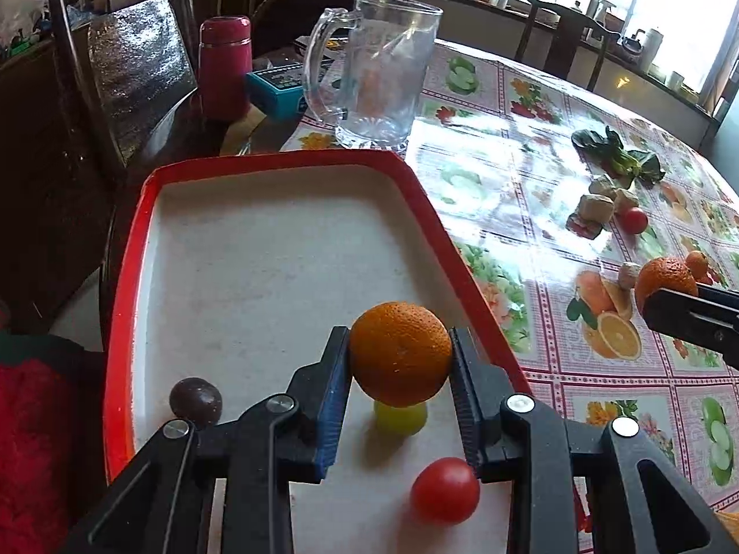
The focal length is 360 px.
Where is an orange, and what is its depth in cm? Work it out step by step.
Location: (401, 354)
Edge pixels: (350, 354), (451, 354)
Apparent size = 451 − 350 = 101 px
Physical size ≈ 3.1 cm
Depth = focal length × physical size ÷ apparent size = 360 × 3.1 ÷ 101 = 11.0 cm
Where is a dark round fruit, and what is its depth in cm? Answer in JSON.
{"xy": [196, 401], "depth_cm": 13.4}
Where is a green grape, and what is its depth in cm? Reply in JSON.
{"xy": [400, 418], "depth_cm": 15.2}
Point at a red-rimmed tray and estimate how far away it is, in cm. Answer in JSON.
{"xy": [128, 305], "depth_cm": 15.7}
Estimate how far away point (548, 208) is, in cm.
34.1
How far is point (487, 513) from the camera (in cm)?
13.7
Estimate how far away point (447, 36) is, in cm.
144.3
